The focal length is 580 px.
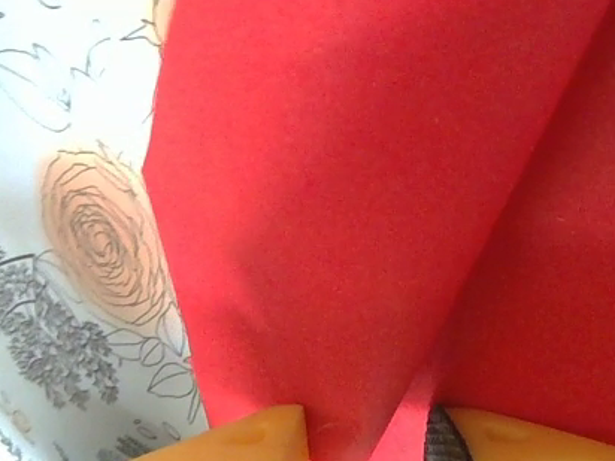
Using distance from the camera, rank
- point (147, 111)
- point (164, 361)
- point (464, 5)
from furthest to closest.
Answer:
point (164, 361) > point (147, 111) > point (464, 5)

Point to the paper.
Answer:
(367,149)

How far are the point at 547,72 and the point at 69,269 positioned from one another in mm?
115

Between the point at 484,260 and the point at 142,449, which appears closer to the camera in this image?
the point at 484,260

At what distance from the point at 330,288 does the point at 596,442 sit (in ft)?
0.131

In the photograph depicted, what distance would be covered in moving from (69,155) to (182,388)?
0.054 metres

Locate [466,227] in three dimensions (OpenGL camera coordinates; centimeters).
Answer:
(1.9, 0.0, -6.9)

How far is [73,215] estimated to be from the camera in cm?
12.9

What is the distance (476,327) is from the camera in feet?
0.246

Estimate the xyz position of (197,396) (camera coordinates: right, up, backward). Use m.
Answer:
(-0.023, -0.035, -0.127)

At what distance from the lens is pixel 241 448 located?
77 millimetres

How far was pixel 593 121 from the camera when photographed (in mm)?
58

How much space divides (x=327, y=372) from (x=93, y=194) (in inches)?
2.50

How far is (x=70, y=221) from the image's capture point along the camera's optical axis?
0.130 meters

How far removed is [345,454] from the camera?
9.2 centimetres

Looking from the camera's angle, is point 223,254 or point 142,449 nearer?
point 223,254

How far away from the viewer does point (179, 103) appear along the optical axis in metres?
0.085

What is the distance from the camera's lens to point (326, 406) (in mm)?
90
